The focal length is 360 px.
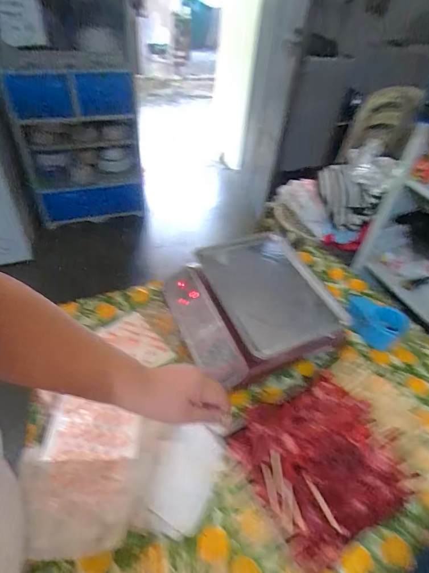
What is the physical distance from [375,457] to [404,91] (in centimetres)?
120.7

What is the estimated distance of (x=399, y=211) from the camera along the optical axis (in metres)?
1.107

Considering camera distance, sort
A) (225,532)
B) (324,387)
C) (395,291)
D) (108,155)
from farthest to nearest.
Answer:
(108,155), (395,291), (324,387), (225,532)

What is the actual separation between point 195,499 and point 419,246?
3.213 ft

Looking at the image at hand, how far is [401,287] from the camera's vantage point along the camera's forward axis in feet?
3.860

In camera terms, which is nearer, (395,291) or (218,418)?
(218,418)

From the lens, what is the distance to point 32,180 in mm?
1913

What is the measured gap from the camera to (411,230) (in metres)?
1.116

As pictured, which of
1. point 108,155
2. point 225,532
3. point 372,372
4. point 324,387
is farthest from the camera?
point 108,155

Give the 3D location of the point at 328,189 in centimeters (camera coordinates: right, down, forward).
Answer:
(39.9, -34.1, 126.6)

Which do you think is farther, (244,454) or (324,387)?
(324,387)

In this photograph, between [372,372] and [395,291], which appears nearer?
[372,372]

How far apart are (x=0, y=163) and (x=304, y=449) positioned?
6.387 ft

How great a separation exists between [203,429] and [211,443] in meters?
0.029

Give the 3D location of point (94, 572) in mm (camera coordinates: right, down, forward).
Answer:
(-171, 405, 511)

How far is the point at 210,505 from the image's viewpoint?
0.580 meters

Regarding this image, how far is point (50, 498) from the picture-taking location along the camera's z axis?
20.72 inches

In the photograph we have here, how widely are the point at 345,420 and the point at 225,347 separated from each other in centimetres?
26.3

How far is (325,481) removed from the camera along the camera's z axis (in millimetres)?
522

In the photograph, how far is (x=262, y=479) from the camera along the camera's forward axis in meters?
0.536

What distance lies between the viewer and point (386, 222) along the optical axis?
1.149 metres

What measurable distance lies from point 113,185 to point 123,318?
133.0 centimetres

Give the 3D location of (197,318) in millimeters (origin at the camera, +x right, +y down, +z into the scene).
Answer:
(-37, 71, 792)
